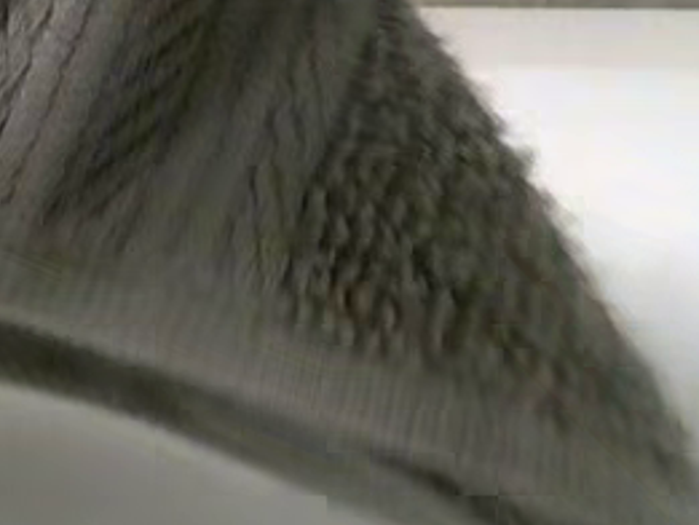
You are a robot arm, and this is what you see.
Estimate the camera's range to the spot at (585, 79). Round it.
18 inches, roughly.
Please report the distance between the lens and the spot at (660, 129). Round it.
I'd say 15 inches.
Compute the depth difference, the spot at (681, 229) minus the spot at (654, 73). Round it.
Around -6 inches, I think.
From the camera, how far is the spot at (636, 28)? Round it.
It's 22 inches away.
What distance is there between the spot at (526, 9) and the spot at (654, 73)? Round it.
I get 7 inches.
